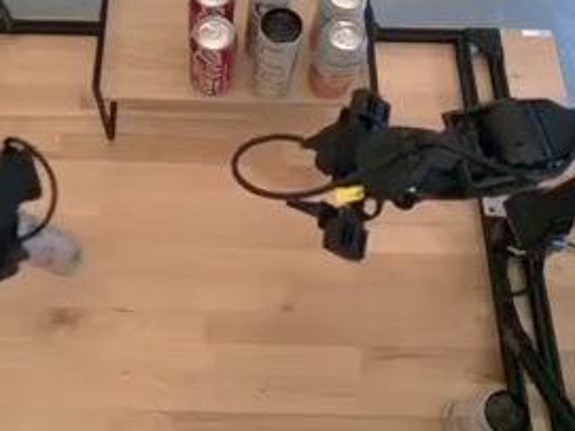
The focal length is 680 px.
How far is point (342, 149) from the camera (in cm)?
65.2
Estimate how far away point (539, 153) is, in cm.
57.5
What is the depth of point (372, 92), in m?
0.72
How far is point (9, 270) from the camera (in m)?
0.70
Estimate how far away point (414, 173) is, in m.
0.57
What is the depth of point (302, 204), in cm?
74.4
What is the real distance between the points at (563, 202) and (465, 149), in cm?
35.7
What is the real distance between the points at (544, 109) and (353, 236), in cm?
21.3
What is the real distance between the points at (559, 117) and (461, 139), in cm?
8.8
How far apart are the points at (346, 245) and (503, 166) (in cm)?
16.8
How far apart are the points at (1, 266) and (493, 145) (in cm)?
48.9
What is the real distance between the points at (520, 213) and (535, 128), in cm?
37.8
